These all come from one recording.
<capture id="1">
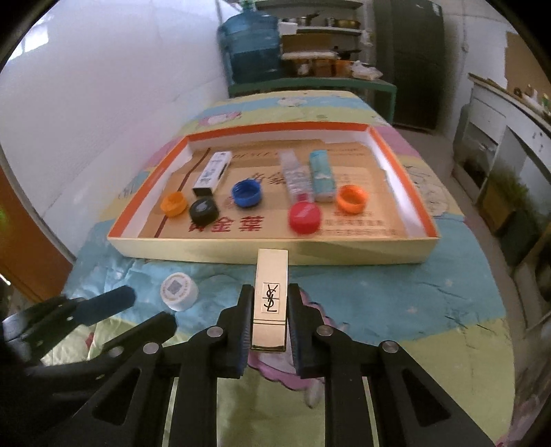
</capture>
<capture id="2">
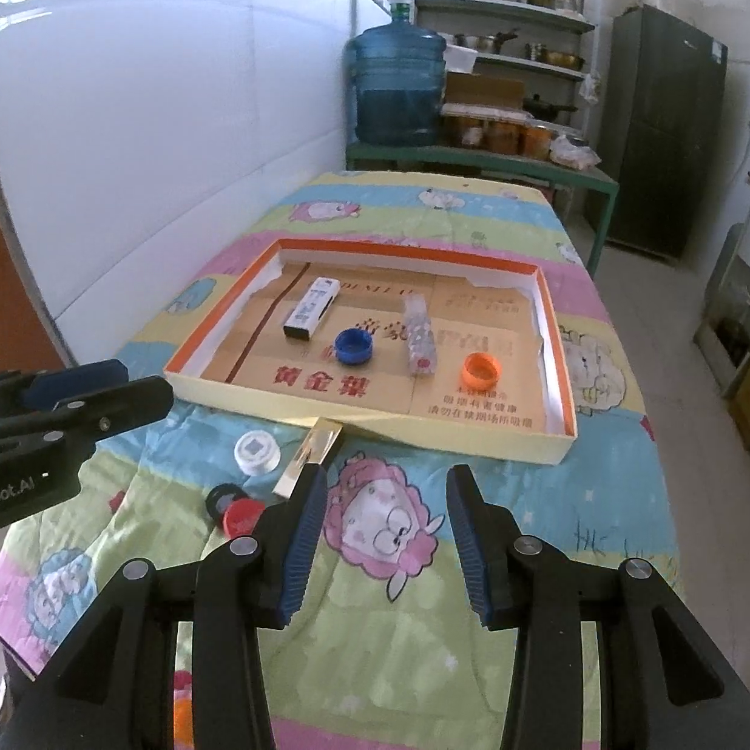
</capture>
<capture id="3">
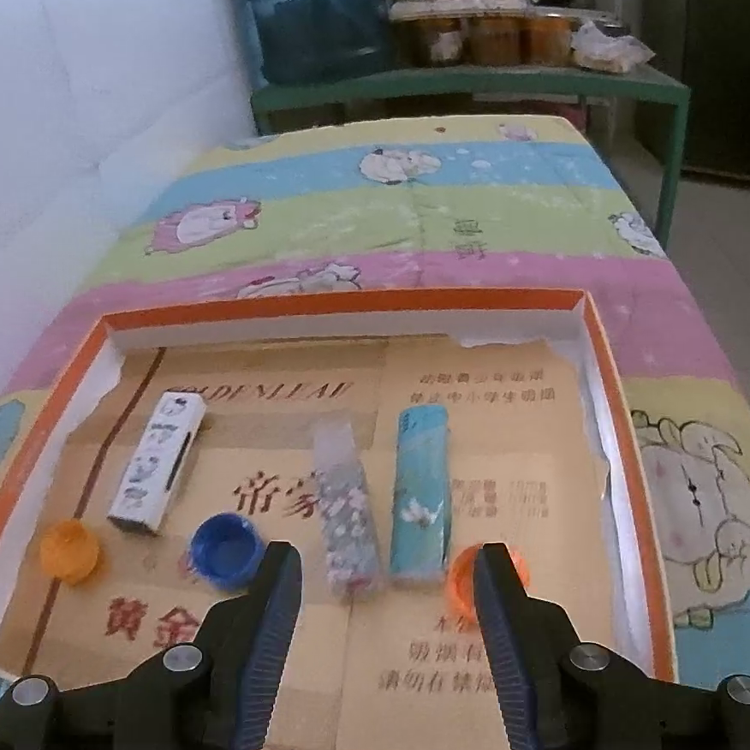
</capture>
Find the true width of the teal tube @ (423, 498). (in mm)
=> 23 millimeters
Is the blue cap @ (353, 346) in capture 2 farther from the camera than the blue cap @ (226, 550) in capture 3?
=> yes
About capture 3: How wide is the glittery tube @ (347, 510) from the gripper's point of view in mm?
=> 21 millimeters
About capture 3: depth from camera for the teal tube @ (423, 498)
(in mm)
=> 210 millimeters
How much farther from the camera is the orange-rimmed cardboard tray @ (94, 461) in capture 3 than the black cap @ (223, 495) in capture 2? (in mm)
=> 48 millimeters
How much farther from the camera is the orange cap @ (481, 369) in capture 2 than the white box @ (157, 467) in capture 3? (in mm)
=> 59 millimeters
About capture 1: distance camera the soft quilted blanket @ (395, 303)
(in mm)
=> 131 millimeters
